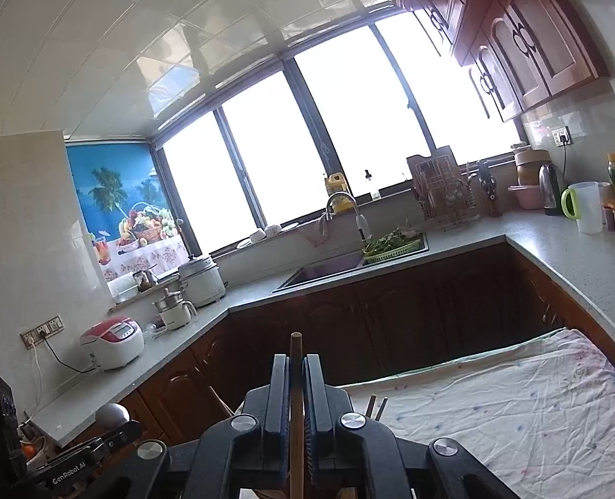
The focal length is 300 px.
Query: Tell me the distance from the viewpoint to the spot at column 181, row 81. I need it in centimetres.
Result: roughly 174.6 centimetres
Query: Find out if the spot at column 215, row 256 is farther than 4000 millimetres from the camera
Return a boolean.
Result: false
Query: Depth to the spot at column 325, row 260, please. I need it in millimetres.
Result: roughly 1901 millimetres
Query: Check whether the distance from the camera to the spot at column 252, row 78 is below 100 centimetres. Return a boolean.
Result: false
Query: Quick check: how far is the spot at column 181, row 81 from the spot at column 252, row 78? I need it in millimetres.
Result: roughly 526 millimetres
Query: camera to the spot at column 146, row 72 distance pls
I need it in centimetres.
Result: roughly 140.2 centimetres
